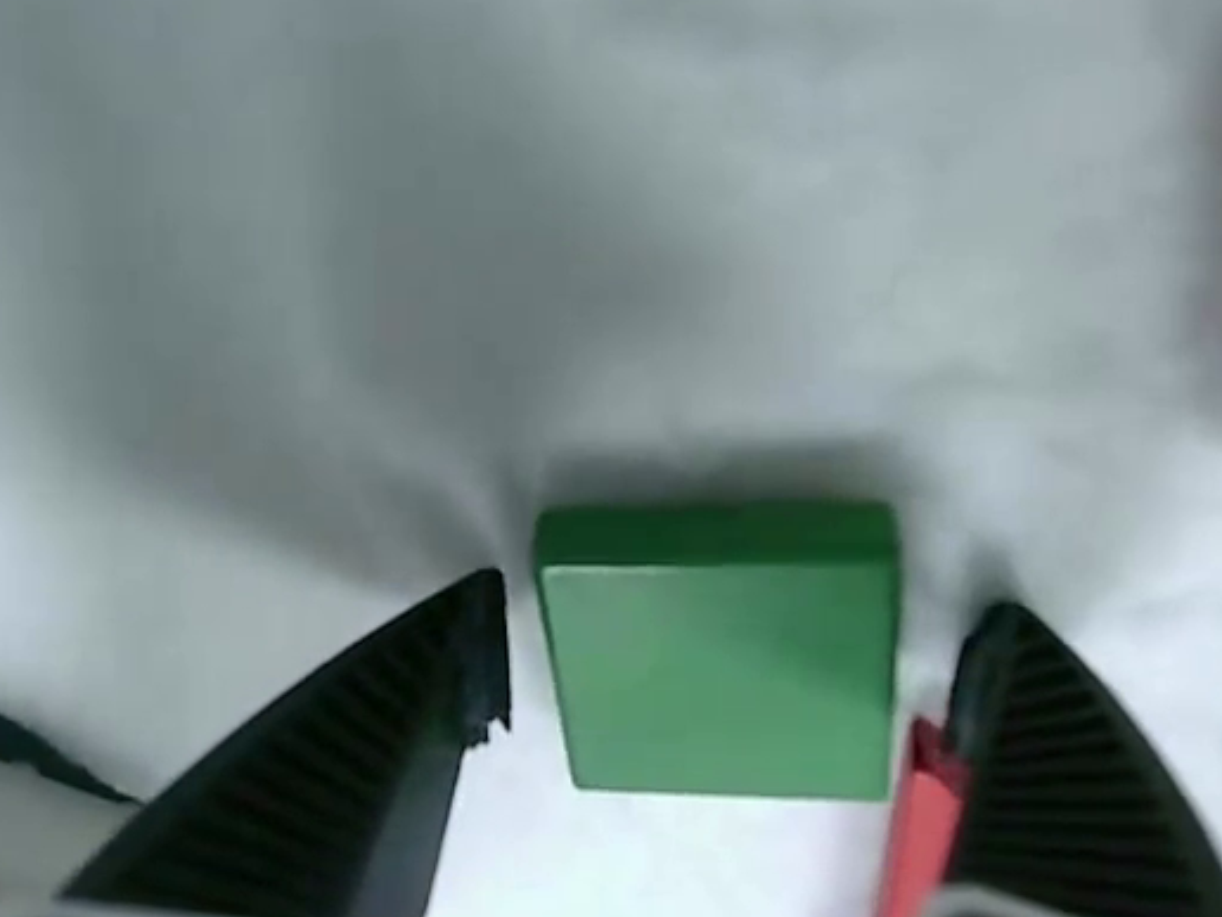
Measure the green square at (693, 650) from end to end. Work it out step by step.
Real size ≈ 3.8 cm
Edges: (552, 650), (894, 650)
Size in the image = 894 - 552 = 342 px
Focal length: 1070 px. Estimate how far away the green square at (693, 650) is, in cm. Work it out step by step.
Depth = focal length * real size / size in the image = 1070 * 3.8 / 342 = 11.9 cm
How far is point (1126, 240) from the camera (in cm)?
10.0
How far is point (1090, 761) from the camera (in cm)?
9.6
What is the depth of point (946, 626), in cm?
12.7
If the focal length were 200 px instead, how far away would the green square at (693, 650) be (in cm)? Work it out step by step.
Depth = focal length * real size / size in the image = 200 * 3.8 / 342 = 2.2 cm
